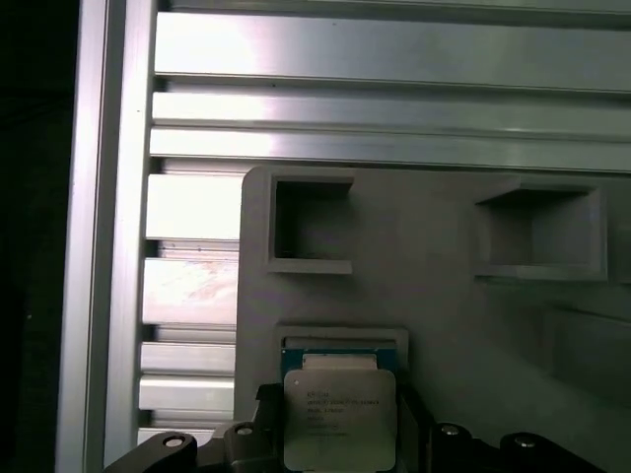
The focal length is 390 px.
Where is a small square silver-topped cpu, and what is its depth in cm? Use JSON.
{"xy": [340, 411], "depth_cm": 14.4}
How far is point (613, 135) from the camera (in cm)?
19.1
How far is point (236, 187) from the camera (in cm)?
18.7
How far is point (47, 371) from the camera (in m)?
0.992
